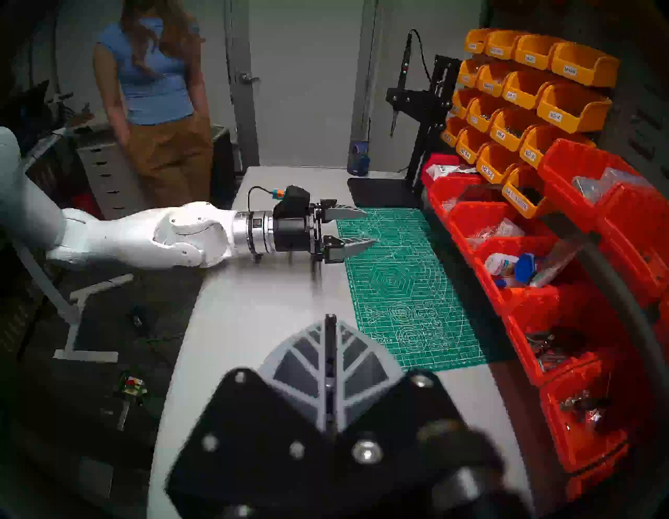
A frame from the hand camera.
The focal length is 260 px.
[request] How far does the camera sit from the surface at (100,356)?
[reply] ~113 cm.
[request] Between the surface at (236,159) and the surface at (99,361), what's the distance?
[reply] ~195 cm.
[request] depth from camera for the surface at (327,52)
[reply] ~175 cm.
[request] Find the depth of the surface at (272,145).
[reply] ~225 cm.
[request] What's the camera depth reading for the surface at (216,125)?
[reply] ~207 cm.
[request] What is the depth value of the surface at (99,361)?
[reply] ~111 cm.
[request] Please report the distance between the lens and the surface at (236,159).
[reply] ~234 cm.
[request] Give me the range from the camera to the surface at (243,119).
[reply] ~207 cm.
